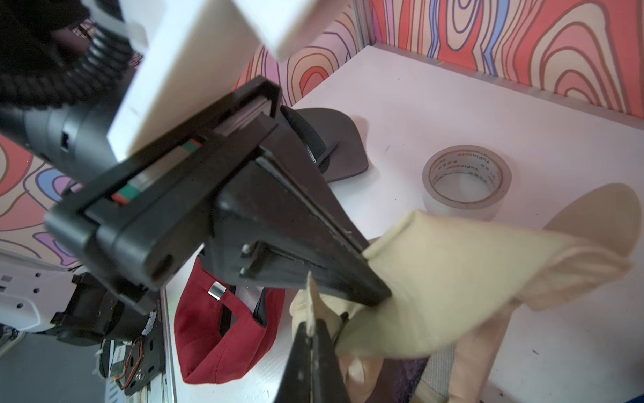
range to the point at (x=531, y=78) (centimetres) ... 41
the point at (x=577, y=148) → the point at (x=113, y=185) length (centimetres) ... 49
farther from camera (the point at (x=320, y=230) vs the point at (x=541, y=131)) ... point at (x=541, y=131)
lens-to-point at (x=113, y=185) distance (centimetres) ... 7
camera range to the point at (x=221, y=393) (centimetres) ... 32
d(the point at (x=320, y=230), the point at (x=541, y=131)) (centimetres) ... 44
range to the point at (x=247, y=359) (centimetres) ... 23
